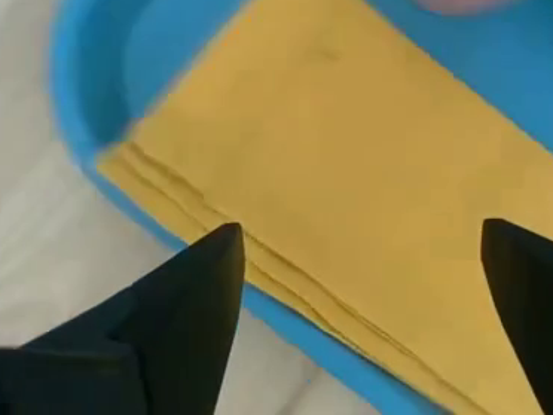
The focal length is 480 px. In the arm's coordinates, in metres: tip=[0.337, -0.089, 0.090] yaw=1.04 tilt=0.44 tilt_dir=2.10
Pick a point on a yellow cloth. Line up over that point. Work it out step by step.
Yellow cloth: at (318, 139)
Going straight down, the gripper lands at: (293, 207)
Offset right in the image ~ 0.011 m
Offset up in the image ~ 0.027 m
Image right, in the arm's axes = (cos(yaw), sin(yaw)) = (cos(1.04), sin(1.04)) = (0.506, 0.862)
Image up, in the arm's axes = (-sin(yaw), cos(yaw)) = (-0.862, 0.506)
Move = offset right * image right + offset up * image up = 0.011 * (0.506, 0.862) + 0.027 * (-0.862, 0.506) = (-0.018, 0.023) m
Goal = tip + move = (0.337, -0.089) + (-0.018, 0.023) = (0.319, -0.066) m
Distance to move = sqrt((-0.018)**2 + 0.023**2) = 0.029 m
Lined up already (within 0.02 m)? 0.029 >= 0.02, so no
